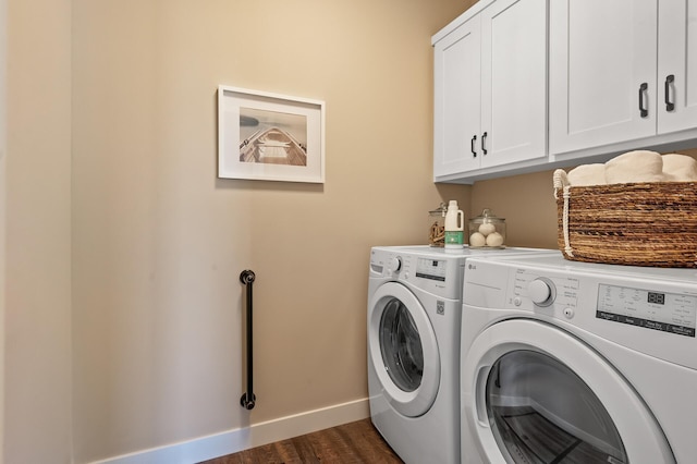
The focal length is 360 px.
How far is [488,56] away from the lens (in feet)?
5.69

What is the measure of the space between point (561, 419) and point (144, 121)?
6.03 ft

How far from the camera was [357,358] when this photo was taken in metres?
1.99

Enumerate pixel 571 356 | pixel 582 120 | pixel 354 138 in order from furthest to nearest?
pixel 354 138
pixel 582 120
pixel 571 356

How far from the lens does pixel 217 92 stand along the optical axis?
5.47 feet

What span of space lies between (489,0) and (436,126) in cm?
65

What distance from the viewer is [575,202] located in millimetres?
1098

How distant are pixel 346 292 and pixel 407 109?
1.12 m

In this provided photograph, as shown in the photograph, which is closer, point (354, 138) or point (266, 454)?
point (266, 454)

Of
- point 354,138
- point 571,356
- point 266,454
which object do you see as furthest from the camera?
point 354,138

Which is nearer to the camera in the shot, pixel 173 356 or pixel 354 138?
pixel 173 356

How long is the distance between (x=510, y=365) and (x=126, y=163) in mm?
1639

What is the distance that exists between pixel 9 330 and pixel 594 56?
78.4 inches

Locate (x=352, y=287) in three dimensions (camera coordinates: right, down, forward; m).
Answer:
(0.02, 0.30, 1.98)

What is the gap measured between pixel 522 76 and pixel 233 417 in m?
2.03

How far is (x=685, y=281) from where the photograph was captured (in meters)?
0.70

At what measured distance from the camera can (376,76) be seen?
203 cm

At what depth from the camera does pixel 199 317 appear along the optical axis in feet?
5.39

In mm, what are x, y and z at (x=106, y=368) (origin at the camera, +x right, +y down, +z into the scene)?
(-1003, 566, 1493)

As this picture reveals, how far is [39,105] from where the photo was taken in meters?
1.11

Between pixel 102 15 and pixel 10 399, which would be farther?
pixel 102 15

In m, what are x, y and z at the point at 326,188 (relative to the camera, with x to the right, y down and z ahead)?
(-0.12, -0.23, 1.90)

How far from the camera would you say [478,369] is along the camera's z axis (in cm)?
111
